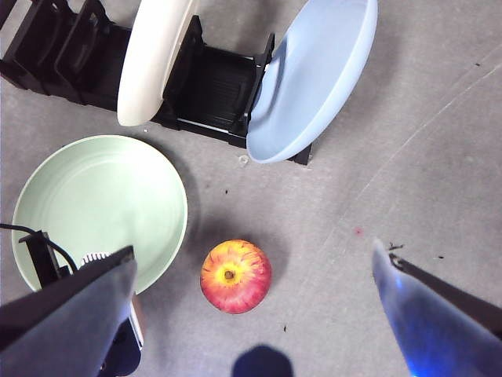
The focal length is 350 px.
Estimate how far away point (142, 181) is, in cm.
42.5
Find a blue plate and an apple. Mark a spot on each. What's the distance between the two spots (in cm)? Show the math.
Blue plate: pixel (314, 75), depth ≈ 36.8 cm
Apple: pixel (236, 275), depth ≈ 33.7 cm
Difference in the image plane ≈ 21.5 cm
Depth difference = 36.8 - 33.7 = 3.1 cm
Total distance = √(difference in the image plane² + depth difference²) = √(21.5² + 3.1²) = 21.7 cm
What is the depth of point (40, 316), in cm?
7.9
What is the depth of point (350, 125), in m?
0.43
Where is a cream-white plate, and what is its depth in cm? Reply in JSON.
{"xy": [153, 59], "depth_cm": 28.7}
